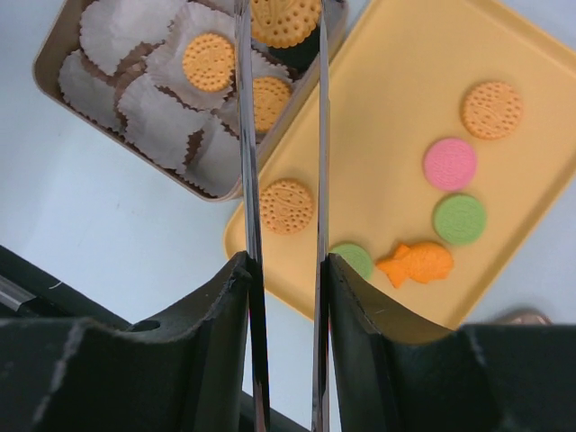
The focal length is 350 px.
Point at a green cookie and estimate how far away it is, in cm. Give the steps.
Location: (461, 215)
Edges: (442, 201), (478, 237)
Span in the image = √((478 - 442)² + (237 - 201)²) = 51 px
Actual span ≈ 4.4 cm
Distance = focal length · actual span / span in the image = 350 · 4.4 / 51 = 30.2 cm
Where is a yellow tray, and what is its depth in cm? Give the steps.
Location: (405, 69)
Edges: (366, 248), (520, 17)
Span in the image = √((520 - 366)² + (248 - 17)²) = 278 px
Actual span ≈ 22.6 cm
Distance = focal length · actual span / span in the image = 350 · 22.6 / 278 = 28.5 cm
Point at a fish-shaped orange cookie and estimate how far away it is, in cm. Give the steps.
Location: (427, 261)
Edges: (380, 269), (452, 257)
Span in the image = √((452 - 380)² + (269 - 257)²) = 73 px
Actual span ≈ 6.0 cm
Distance = focal length · actual span / span in the image = 350 · 6.0 / 73 = 28.8 cm
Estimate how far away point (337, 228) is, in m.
0.32
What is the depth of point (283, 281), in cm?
32.4
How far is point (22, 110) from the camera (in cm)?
32.6
